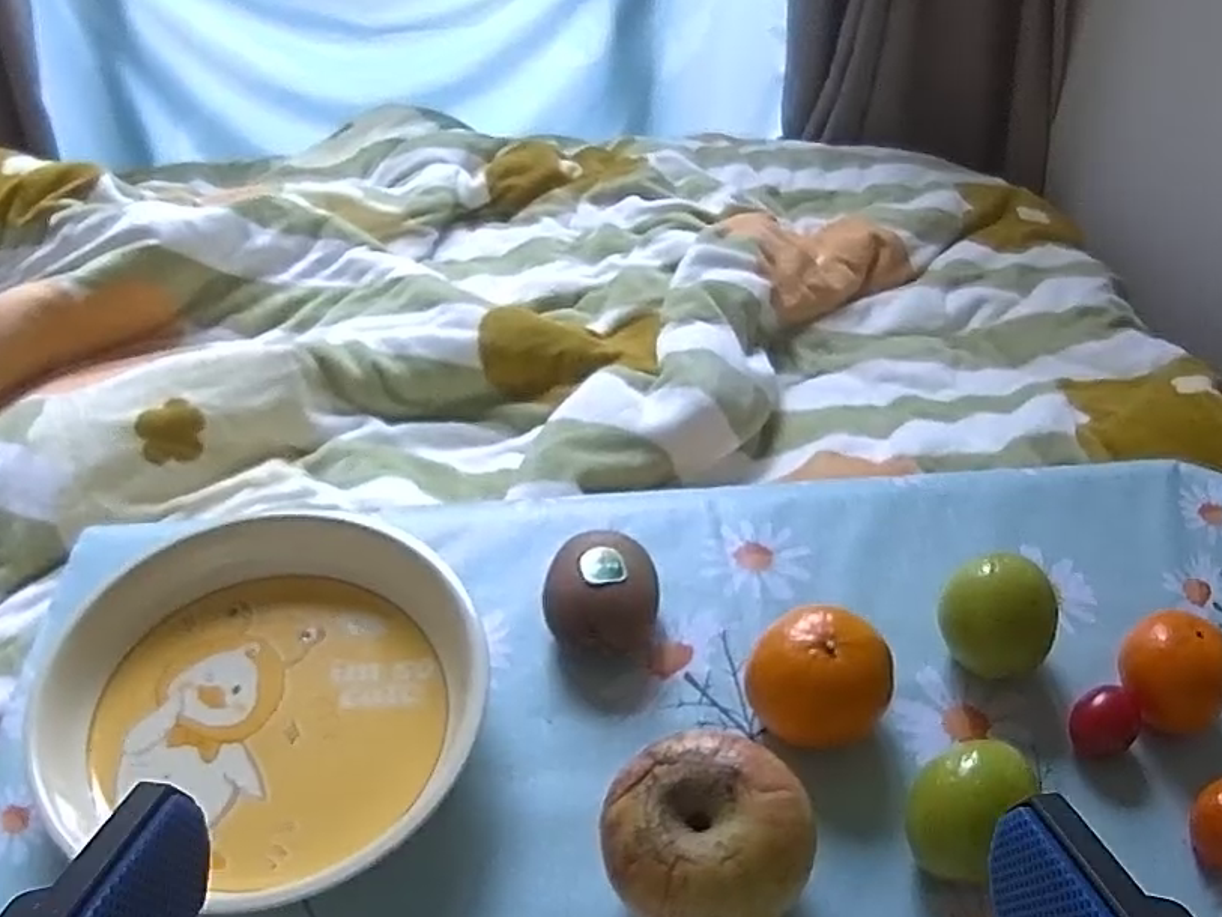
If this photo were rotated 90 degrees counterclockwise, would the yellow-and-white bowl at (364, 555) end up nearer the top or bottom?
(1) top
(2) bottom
2
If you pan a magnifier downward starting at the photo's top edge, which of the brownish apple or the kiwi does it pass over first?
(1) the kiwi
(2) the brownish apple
1
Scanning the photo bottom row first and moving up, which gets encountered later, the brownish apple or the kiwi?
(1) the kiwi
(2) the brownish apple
1
